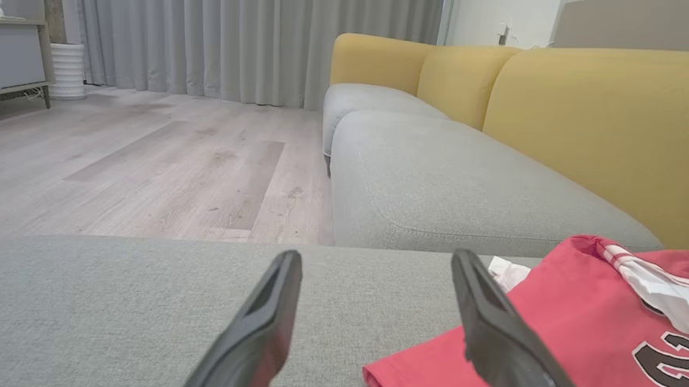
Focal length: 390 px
- Is pixel (56, 30) further away from the camera than the garment near (579, 356)?
- yes
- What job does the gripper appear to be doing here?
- It seems to be about to pick up or handle a piece of clothing.
- Give me the range from the camera to pixel (668, 7).
- 1.08 metres
- Compute the depth of pixel (661, 230) in camera coordinates.
- 0.69 metres
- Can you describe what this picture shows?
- A gripper's two dark fingers reach over a grey cushioned seat with a red garment on it, with a grey and yellow sofa, a light wood floor and grey curtains beyond.
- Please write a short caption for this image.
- A gripper near a red garment on a living room sofa.
- How far into the scene is pixel (187, 199), counting from the camera?
- 1.40 metres
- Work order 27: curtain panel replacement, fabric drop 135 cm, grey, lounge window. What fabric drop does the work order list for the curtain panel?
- The work order lists a fabric drop of 135 cm.
